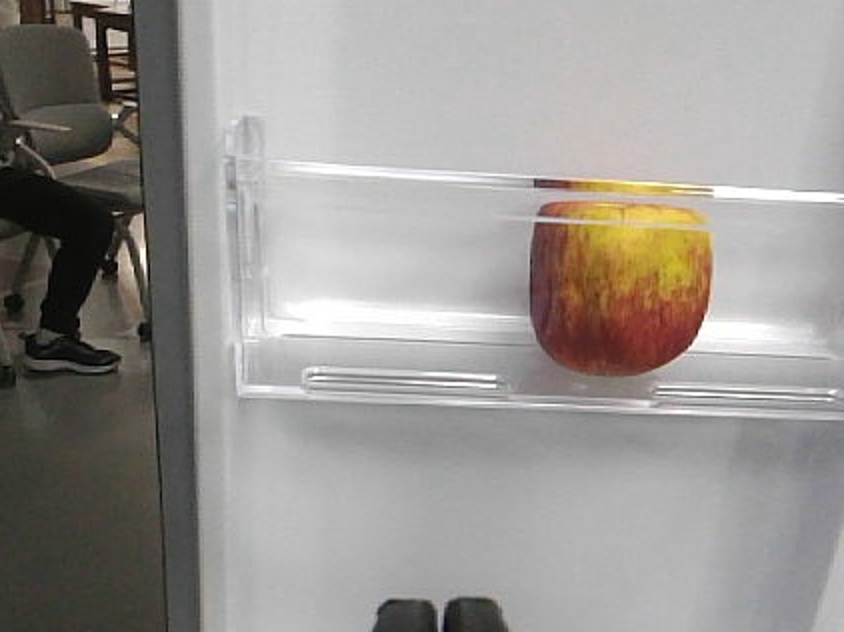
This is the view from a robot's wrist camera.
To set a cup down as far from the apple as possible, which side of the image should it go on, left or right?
Left
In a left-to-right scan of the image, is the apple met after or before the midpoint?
After
